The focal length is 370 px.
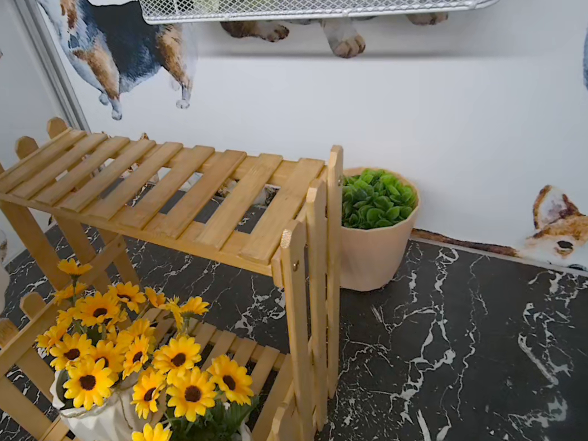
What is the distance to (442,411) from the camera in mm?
420

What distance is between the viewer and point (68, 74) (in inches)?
29.52

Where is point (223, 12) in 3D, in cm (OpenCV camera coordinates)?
(-8.2, -21.6, 42.8)

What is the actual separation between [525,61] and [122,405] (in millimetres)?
559

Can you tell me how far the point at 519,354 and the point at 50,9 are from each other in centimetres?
91.0

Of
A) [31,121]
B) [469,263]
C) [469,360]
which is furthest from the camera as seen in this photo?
[31,121]

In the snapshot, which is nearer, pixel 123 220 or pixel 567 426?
pixel 123 220

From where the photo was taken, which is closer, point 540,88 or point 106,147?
point 106,147

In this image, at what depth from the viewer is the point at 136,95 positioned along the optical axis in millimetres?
714

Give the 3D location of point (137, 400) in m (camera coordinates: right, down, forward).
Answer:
(-0.133, 0.142, 0.293)

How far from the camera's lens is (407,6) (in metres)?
0.378

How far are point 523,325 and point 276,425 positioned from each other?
0.379 metres

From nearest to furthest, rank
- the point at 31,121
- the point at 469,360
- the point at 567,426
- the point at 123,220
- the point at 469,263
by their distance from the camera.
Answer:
the point at 123,220 → the point at 567,426 → the point at 469,360 → the point at 469,263 → the point at 31,121

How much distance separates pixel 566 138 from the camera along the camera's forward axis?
1.656 feet

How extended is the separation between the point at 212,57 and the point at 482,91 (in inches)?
15.32

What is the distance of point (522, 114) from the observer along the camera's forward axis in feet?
1.659

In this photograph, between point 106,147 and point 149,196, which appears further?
point 106,147

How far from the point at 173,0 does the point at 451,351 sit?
1.690 feet

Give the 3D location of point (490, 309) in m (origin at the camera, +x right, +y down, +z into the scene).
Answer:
(0.248, 0.109, 0.517)

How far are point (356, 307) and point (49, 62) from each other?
0.736 metres

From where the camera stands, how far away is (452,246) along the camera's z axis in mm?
615

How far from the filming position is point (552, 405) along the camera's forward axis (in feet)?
1.381

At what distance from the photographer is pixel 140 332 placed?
31.9 cm
